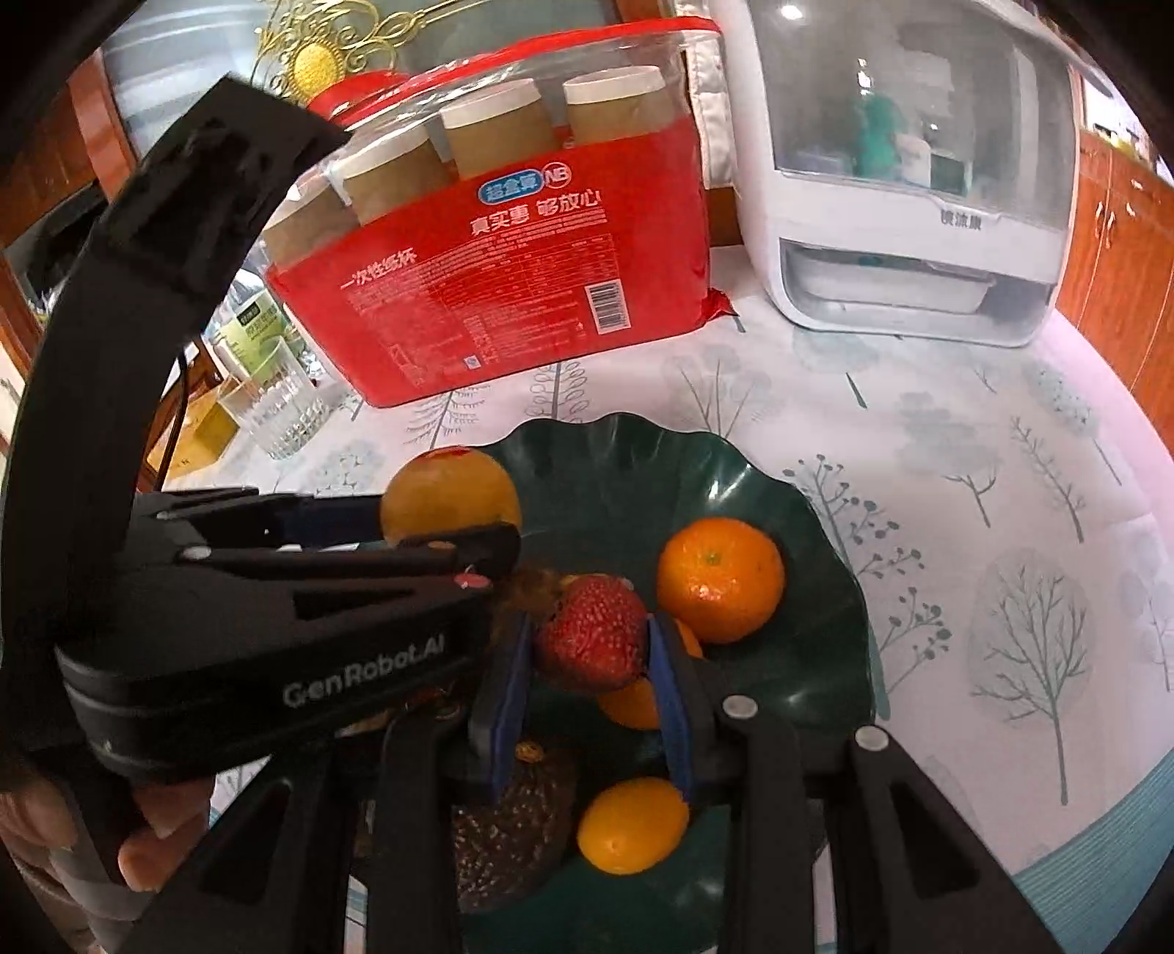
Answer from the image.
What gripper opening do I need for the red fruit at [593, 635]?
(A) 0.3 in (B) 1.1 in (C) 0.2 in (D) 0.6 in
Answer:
(B) 1.1 in
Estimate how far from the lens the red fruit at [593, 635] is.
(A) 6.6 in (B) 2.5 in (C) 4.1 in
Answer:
(C) 4.1 in
